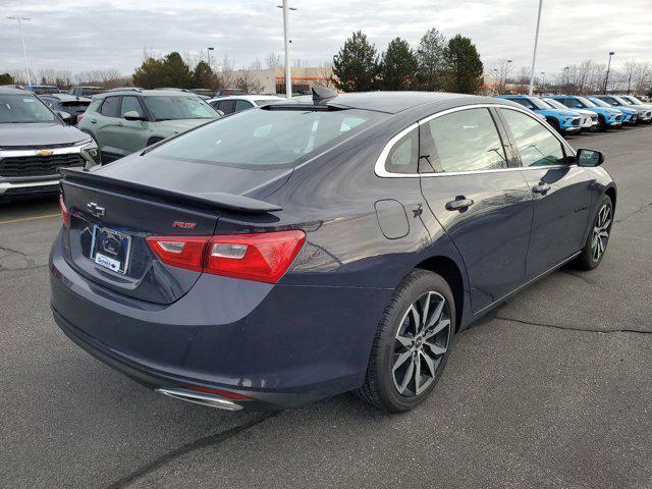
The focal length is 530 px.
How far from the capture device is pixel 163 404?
287 cm

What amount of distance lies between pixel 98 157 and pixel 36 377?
550 cm

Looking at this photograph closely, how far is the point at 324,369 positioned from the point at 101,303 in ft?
3.44

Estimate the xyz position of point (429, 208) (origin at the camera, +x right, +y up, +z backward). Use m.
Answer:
(0.53, 0.19, -2.70)

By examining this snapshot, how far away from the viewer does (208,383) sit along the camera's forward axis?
210 cm

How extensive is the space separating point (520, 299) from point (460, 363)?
130cm

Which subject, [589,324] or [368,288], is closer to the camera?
[368,288]

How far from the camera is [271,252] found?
206cm

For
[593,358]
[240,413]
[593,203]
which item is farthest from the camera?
[593,203]

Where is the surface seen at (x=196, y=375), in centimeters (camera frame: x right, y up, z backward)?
(-52, -53, -212)

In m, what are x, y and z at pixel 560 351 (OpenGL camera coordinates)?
(1.54, -0.71, -3.45)

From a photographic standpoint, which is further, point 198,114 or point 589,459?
point 198,114

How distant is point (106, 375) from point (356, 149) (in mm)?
1993

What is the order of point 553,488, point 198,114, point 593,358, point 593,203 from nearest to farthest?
point 553,488
point 593,358
point 593,203
point 198,114

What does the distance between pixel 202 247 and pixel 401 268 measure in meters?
0.94

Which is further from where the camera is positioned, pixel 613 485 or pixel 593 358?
pixel 593 358

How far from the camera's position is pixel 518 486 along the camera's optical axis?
2.27m

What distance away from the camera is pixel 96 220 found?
248 centimetres

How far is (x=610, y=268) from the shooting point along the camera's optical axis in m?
5.09

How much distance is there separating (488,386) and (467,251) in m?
0.80

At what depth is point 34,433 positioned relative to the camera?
8.56 ft

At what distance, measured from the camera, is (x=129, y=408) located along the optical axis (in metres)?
2.83

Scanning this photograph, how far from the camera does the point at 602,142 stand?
2023 centimetres
